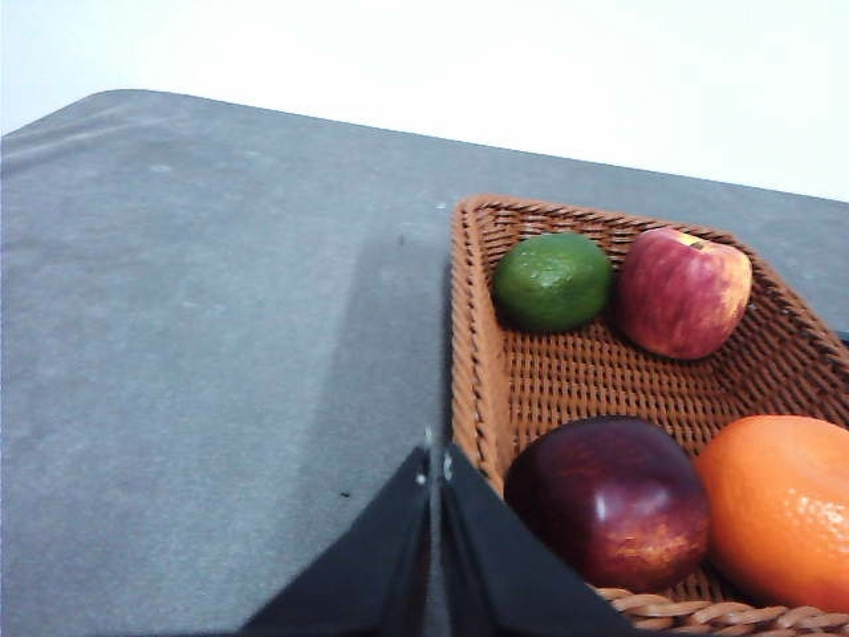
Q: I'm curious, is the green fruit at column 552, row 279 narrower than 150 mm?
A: yes
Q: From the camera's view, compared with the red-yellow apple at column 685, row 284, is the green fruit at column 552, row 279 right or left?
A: left
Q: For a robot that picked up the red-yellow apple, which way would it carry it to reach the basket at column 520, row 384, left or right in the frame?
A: left
